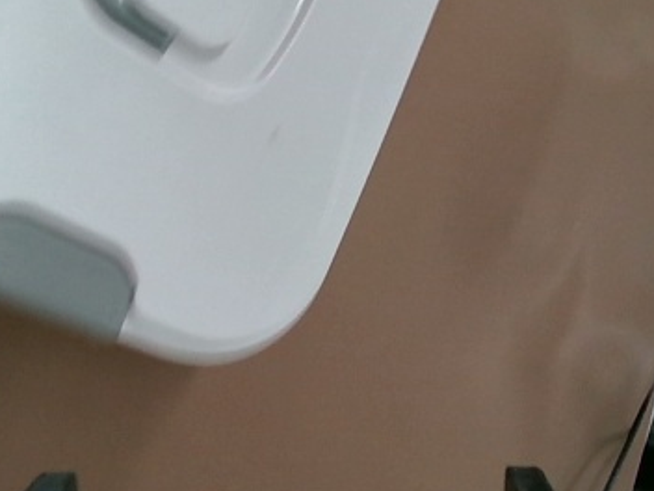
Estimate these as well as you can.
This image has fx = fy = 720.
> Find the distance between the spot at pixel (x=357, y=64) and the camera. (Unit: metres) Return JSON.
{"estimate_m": 0.34}
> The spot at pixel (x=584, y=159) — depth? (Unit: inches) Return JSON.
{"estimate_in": 28}
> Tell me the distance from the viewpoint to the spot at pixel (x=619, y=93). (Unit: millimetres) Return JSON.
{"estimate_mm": 743}
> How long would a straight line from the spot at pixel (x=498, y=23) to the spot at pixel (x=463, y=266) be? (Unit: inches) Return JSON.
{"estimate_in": 9}
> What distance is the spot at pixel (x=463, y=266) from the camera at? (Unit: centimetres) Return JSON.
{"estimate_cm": 62}
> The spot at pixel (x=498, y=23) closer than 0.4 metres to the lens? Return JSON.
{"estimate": false}
